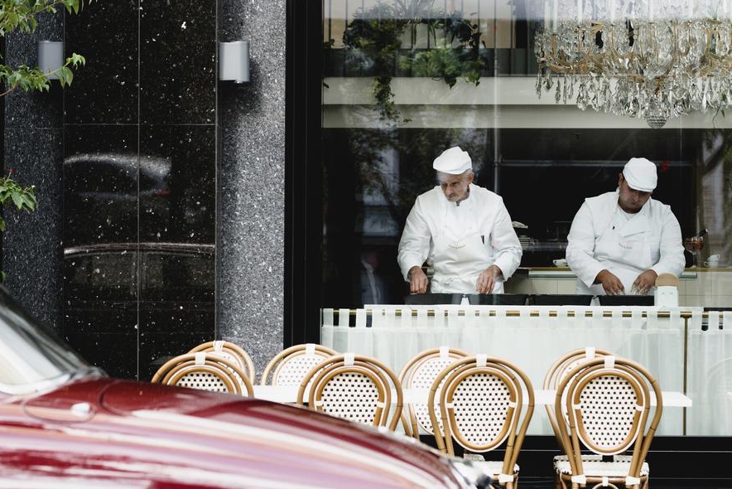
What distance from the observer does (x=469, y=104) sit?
63.3 feet

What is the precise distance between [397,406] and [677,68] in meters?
7.78

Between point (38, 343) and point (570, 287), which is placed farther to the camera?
point (570, 287)

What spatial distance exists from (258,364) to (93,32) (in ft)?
8.49

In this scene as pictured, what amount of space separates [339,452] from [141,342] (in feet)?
34.5

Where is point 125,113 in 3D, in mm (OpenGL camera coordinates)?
(-1660, 906, -16335)

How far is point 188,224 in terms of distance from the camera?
16.3 metres

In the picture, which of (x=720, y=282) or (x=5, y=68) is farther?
(x=720, y=282)

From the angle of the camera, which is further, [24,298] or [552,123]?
[552,123]

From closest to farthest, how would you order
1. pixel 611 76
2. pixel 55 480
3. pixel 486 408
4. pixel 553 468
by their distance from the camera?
pixel 55 480
pixel 486 408
pixel 553 468
pixel 611 76

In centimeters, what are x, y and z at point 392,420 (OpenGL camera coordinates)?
(14, -91, -1220)

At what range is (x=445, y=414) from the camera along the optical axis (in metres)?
12.3

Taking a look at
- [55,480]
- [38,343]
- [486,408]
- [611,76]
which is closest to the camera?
[55,480]

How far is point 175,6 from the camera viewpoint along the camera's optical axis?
53.6 ft

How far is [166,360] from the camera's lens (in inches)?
645

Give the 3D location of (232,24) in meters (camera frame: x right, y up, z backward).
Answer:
(-0.95, 1.55, -16.74)

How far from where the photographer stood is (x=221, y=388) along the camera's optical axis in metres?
13.1

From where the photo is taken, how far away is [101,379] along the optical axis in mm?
6981

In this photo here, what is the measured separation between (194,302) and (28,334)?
9.67 metres

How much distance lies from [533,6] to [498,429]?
20.7 feet

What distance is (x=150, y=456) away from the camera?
223 inches

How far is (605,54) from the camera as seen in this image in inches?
753

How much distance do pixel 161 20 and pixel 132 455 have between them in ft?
35.7
